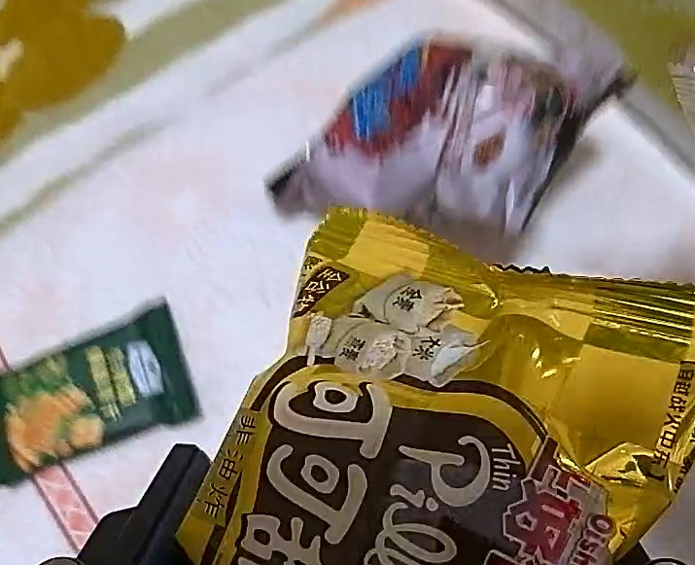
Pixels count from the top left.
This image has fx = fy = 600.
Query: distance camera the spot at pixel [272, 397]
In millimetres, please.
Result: around 91 mm
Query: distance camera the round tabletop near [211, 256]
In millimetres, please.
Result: around 270 mm
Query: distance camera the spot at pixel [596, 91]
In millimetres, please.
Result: around 230 mm
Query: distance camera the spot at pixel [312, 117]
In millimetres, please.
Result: around 302 mm
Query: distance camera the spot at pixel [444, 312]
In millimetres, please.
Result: around 96 mm
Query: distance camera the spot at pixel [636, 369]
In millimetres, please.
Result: around 82 mm
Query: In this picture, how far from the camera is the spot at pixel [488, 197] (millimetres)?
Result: around 227 mm
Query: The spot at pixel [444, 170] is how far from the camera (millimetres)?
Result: around 235 mm
